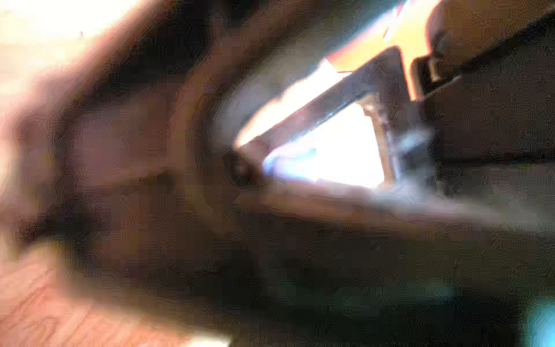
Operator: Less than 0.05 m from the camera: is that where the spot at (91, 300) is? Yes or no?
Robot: No.
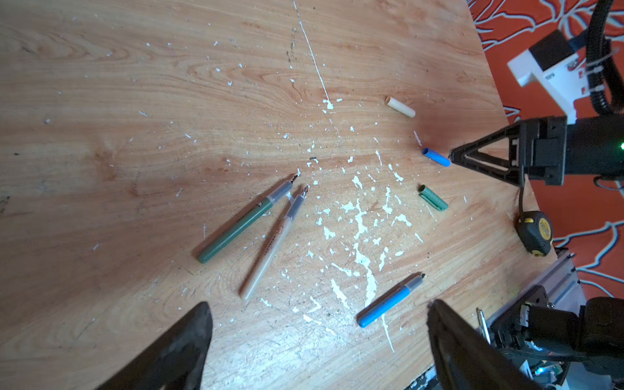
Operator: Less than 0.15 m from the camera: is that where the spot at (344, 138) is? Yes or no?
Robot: No.
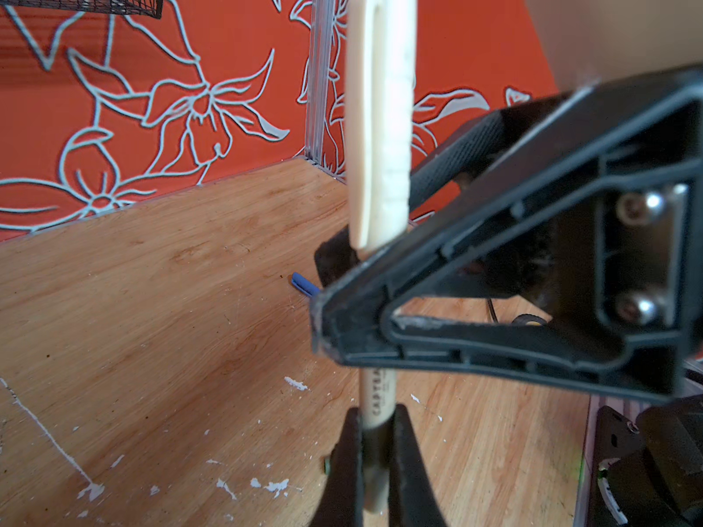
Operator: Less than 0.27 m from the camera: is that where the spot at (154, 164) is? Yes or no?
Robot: No.
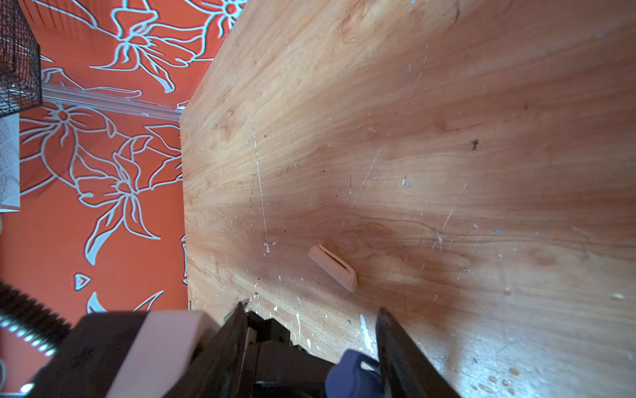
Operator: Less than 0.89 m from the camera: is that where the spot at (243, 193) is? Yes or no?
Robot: Yes.
